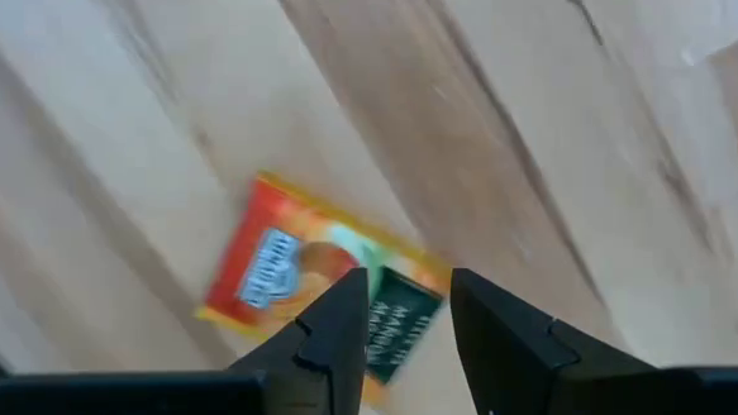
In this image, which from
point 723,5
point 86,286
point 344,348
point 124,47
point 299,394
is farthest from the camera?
point 86,286

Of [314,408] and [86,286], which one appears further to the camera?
[86,286]

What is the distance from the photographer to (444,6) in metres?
0.122

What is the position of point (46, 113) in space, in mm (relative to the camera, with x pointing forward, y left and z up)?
(144, 112, 33)

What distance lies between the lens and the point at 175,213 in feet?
0.490

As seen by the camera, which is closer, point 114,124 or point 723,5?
point 723,5

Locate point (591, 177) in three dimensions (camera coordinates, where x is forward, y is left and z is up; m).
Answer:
(0.131, -0.072, 0.010)

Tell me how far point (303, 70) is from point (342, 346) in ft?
0.310

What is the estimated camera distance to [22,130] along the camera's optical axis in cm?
14.7

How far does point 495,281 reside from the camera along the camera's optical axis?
0.144m

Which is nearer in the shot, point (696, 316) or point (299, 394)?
point (299, 394)

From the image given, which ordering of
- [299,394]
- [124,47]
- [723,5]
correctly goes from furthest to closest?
[124,47] → [723,5] → [299,394]

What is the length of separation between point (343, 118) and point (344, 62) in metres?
0.017

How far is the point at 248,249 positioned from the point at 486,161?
0.087 meters

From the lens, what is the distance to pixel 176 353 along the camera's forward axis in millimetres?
167

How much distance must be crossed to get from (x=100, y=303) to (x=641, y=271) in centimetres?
20.2

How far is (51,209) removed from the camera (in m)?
0.154

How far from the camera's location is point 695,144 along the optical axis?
12.5 cm

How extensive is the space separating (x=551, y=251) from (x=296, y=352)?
106 millimetres

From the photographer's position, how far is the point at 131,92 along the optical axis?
0.456 ft

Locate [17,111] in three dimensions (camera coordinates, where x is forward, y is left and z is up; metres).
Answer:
(0.145, 0.122, 0.033)

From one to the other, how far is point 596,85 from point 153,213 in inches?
6.09

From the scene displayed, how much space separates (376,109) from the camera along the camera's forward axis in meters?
0.132
